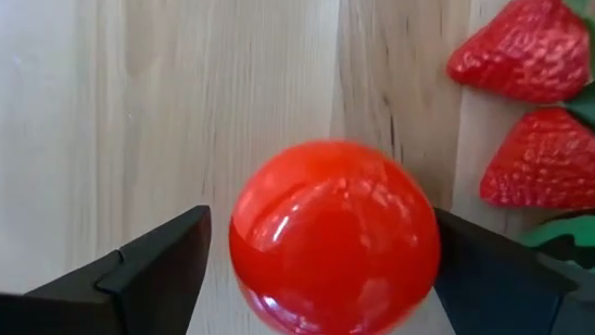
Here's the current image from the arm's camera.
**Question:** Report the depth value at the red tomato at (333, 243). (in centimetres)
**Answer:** Approximately 8.1 centimetres

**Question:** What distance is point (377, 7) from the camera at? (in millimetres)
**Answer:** Approximately 118 millimetres

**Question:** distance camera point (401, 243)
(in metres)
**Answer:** Approximately 0.082 metres

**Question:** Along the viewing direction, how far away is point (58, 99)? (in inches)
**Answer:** Approximately 4.6 inches

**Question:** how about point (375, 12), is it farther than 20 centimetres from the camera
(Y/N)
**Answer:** N

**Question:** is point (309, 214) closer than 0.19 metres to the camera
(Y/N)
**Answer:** Y

